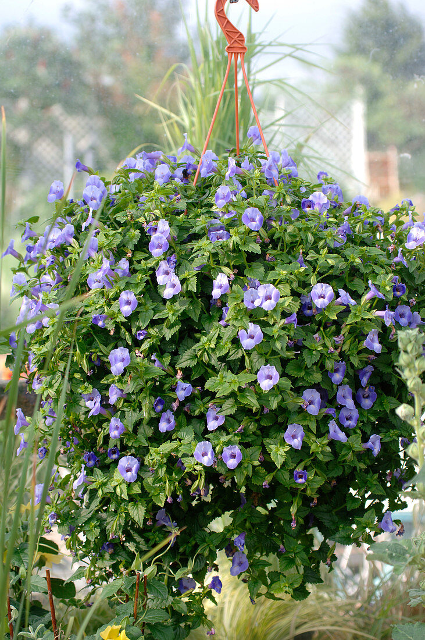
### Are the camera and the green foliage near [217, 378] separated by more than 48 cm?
Yes.

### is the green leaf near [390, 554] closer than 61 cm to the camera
No.

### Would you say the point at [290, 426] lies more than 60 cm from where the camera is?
Yes.

